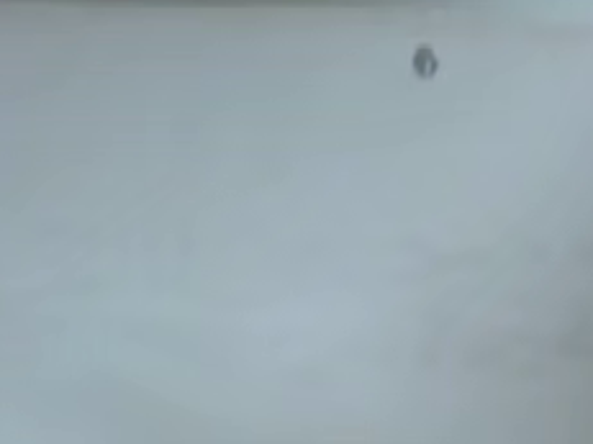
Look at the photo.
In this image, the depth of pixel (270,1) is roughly 601 mm.
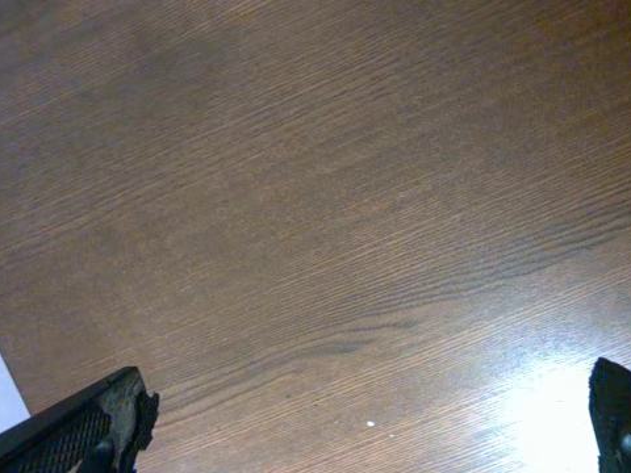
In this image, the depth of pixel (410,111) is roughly 325 mm.
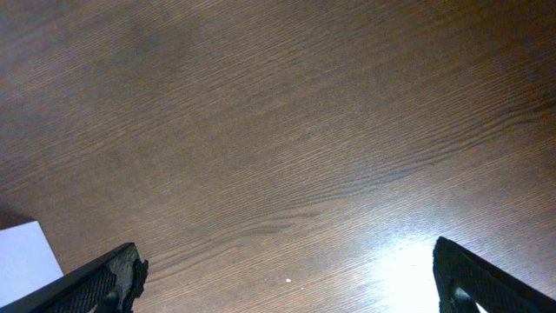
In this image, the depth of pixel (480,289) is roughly 72 mm.
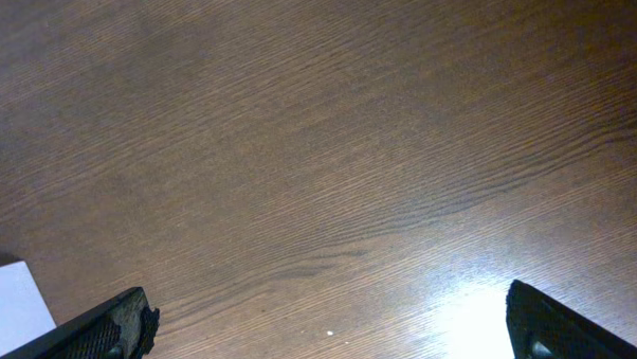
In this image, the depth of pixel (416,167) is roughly 331 mm.
